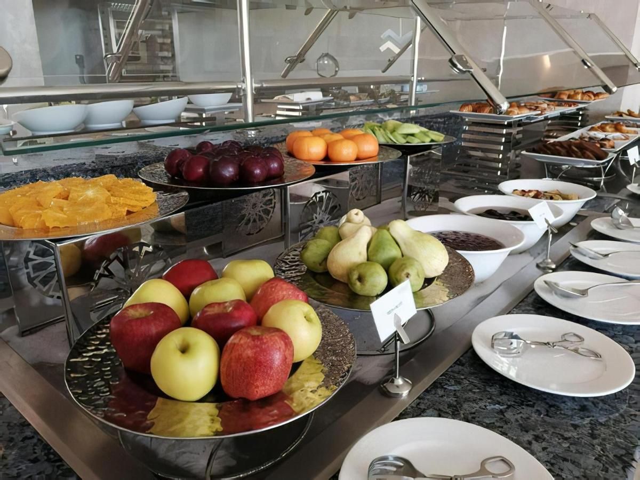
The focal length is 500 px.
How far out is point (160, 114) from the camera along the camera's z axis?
2.56 feet

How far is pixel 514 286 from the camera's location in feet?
2.76

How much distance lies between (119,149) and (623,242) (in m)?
1.03

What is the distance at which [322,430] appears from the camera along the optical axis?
50 cm

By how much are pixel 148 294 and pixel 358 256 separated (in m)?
0.26

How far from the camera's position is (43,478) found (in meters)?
0.45

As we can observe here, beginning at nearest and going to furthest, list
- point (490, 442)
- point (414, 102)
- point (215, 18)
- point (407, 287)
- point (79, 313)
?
point (490, 442) → point (407, 287) → point (79, 313) → point (414, 102) → point (215, 18)

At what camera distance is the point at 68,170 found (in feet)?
2.99

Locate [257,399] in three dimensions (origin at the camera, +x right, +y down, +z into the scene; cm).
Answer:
(-5, 13, 40)

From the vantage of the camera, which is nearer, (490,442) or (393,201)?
(490,442)

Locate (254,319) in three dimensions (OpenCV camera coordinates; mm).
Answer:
(-60, 73, 455)

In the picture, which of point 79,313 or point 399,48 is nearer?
point 79,313

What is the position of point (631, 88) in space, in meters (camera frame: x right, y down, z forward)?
(2.34, -1.14, 3.75)

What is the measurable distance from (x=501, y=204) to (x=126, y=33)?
2.97 feet

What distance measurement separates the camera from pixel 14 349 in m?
0.65

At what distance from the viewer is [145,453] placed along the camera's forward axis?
467mm

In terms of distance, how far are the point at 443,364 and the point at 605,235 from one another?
2.35 feet

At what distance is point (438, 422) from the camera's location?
481 millimetres

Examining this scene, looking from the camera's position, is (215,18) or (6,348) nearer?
(6,348)

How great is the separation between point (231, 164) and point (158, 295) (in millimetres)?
351

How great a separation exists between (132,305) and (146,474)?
0.49ft

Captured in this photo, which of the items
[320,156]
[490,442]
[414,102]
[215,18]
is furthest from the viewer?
[215,18]

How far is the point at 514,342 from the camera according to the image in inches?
24.7
